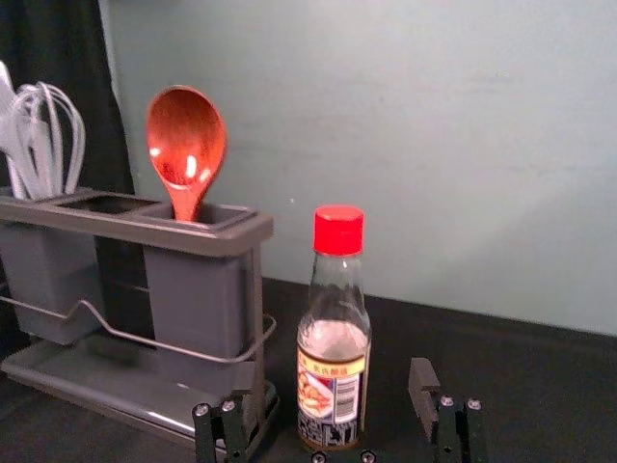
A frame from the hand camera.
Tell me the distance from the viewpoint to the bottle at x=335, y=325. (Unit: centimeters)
22.4 cm
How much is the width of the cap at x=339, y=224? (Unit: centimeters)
2.7 cm
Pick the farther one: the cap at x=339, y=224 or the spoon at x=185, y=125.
The spoon
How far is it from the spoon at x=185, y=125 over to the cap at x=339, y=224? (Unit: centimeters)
13.4 cm
